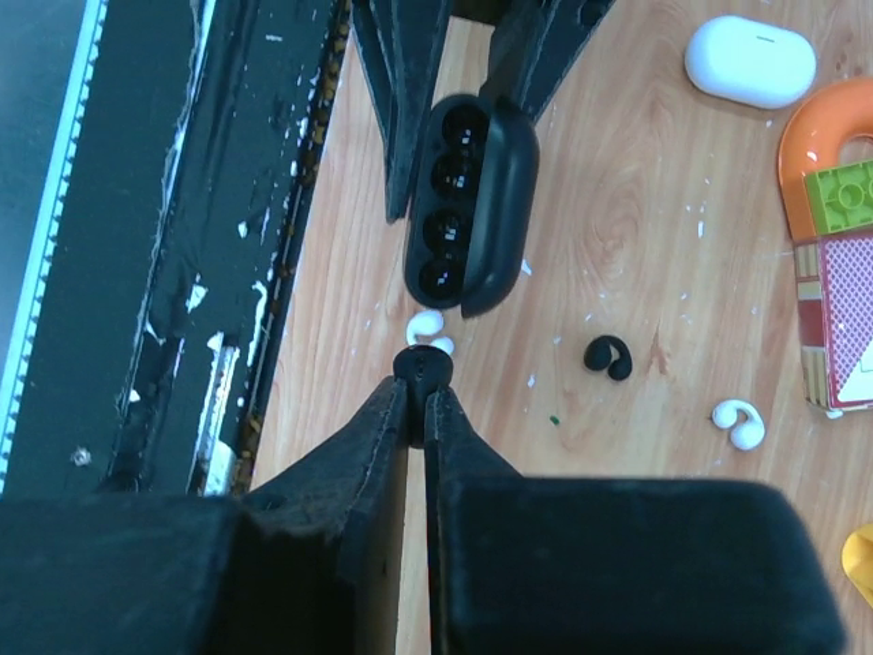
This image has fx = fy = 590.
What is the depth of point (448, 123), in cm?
17.8
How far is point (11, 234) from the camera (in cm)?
31.0
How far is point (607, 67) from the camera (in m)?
0.319
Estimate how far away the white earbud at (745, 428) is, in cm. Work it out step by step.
Actual size ~ 2.9 cm
Edge pixels: (722, 401), (759, 444)
Size in pixels = sqrt((759 - 722)**2 + (444 - 401)**2) = 57 px
Depth = focal length * actual size / size in pixels = 590 * 2.9 / 57 = 30.0 cm
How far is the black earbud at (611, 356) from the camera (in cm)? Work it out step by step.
Actual size ~ 2.6 cm
Edge pixels: (588, 346), (631, 365)
Size in pixels = sqrt((631 - 588)**2 + (365 - 346)**2) = 47 px
Depth = focal length * actual size / size in pixels = 590 * 2.6 / 47 = 32.6 cm
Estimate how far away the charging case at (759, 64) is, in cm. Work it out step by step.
Actual size ~ 6.7 cm
Edge pixels: (687, 45), (814, 79)
Size in pixels = sqrt((814 - 687)**2 + (79 - 45)**2) = 131 px
Depth = focal length * actual size / size in pixels = 590 * 6.7 / 131 = 30.2 cm
